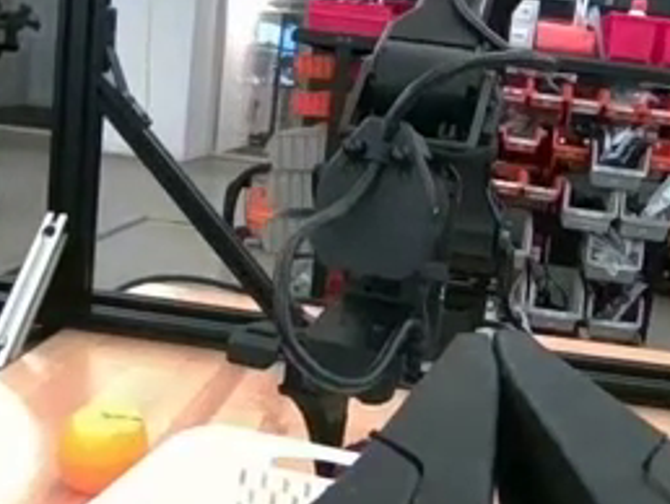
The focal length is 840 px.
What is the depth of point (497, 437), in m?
0.079
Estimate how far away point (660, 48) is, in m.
2.310
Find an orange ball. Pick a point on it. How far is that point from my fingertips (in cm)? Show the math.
Where the fingertips would meet: pixel (488, 364), depth: about 10.9 cm
Orange ball: pixel (105, 437), depth: about 49.2 cm
Ahead = object depth - fingertip depth = 49.2 - 10.9 = 38.3 cm
Right of the fingertips: about -18.8 cm
Down from the fingertips: about 10.9 cm
Total distance = sqrt(ahead^2 + right^2 + down^2) = sqrt(38.3^2 + (-18.8)^2 + 10.9^2) = 44.0 cm
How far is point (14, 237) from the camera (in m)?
3.644
